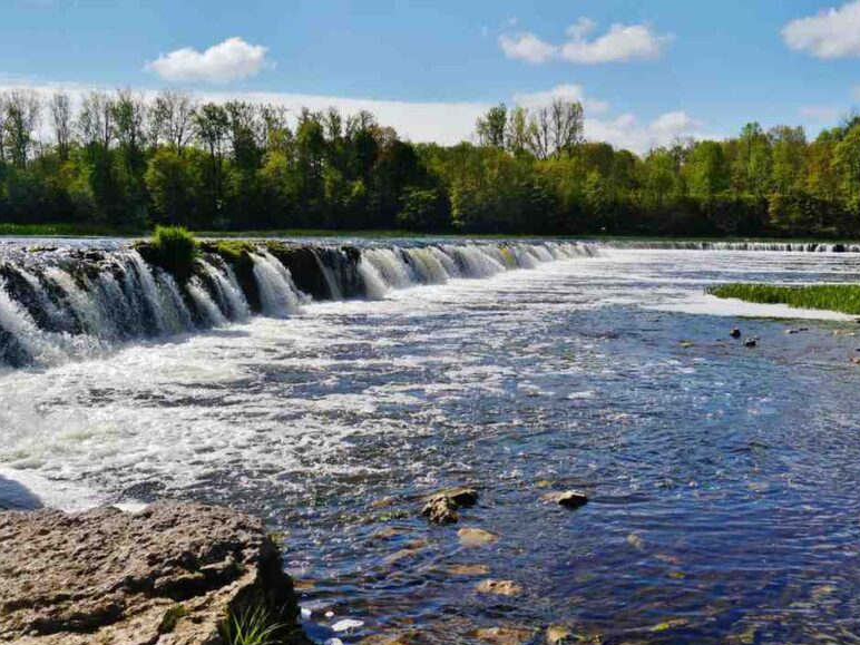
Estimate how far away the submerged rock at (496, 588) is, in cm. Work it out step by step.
Edges: (476, 585), (522, 590)
Real size ≈ 37.6 cm
Apparent size = √((522 − 476)² + (590 − 585)²) = 46 px
Focal length ≈ 780 px
Depth = focal length × real size ÷ apparent size = 780 × 37.6 ÷ 46 = 637.6 cm
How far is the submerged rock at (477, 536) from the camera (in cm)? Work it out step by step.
Edges: (457, 536), (497, 538)
Real size ≈ 37.1 cm
Apparent size = √((497 − 457)² + (538 − 536)²) = 40 px
Depth = focal length × real size ÷ apparent size = 780 × 37.1 ÷ 40 = 723.5 cm
